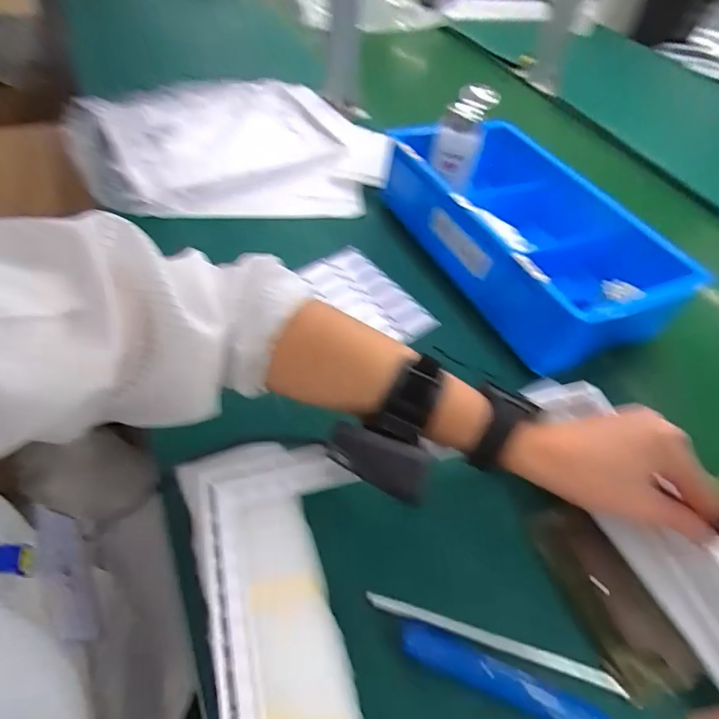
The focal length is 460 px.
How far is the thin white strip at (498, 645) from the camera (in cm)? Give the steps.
Endpoints: (366, 594), (622, 688)
Real span ≈ 19.0 cm
Span in the image = √((622 - 366)² + (688 - 594)²) = 273 px
Depth = focal length · real span / span in the image = 460 · 19.0 / 273 = 32.0 cm
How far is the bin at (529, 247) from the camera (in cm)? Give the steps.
Endpoints: (387, 133), (656, 334)
Real span ≈ 39.5 cm
Span in the image = √((656 - 387)² + (334 - 133)²) = 336 px
Depth = focal length · real span / span in the image = 460 · 39.5 / 336 = 54.1 cm
